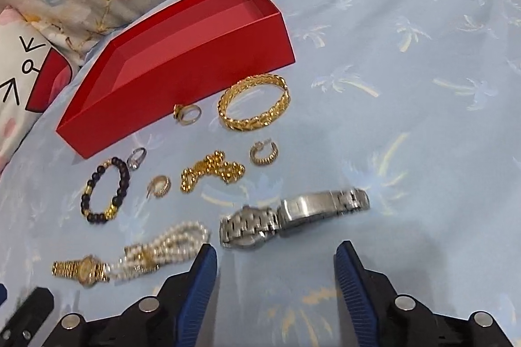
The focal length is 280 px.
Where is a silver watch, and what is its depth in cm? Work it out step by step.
Pixel: (246, 229)
Endpoints: (219, 236), (361, 189)
Size in pixels = sqrt((361 - 219)**2 + (236 - 189)**2) = 150 px
True size ~ 7.7 cm
Depth = focal length * true size / size in pixels = 280 * 7.7 / 150 = 14.4 cm
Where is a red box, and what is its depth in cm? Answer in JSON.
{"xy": [226, 34], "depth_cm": 19.3}
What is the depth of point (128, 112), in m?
0.22
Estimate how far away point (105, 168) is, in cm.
22.1
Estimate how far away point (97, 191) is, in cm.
20.9
